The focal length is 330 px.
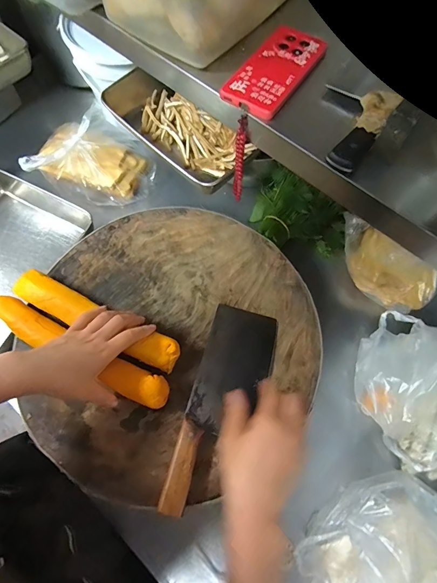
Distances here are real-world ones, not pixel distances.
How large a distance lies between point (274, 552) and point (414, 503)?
17.6 cm

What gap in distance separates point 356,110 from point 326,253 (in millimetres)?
282

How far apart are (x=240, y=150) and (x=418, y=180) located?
0.794ft

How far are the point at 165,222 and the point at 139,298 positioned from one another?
145 millimetres

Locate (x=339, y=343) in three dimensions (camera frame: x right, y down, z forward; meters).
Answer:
(0.233, 0.099, 0.643)

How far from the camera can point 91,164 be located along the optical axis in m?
0.642

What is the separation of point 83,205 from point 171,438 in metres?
0.482

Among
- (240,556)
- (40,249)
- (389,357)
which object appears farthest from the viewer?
(40,249)

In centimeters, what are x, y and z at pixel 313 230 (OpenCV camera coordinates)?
(18.9, -12.1, 66.2)

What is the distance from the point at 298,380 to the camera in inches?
19.73

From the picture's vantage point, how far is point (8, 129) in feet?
2.570

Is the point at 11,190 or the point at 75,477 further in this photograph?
the point at 11,190

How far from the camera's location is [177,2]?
383mm

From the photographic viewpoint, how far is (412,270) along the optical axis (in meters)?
0.573

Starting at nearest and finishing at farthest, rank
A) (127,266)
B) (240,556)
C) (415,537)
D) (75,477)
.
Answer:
(240,556), (415,537), (75,477), (127,266)

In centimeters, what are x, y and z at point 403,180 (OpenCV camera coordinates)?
(24.9, -14.9, 44.9)

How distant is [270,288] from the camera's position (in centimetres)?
55.2

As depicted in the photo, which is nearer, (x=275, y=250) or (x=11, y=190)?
(x=275, y=250)

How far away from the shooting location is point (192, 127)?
1.877 feet

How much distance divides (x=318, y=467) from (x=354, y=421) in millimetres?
98

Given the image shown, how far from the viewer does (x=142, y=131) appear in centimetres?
60.2

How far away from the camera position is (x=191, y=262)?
571mm

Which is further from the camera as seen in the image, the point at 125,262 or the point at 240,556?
the point at 125,262
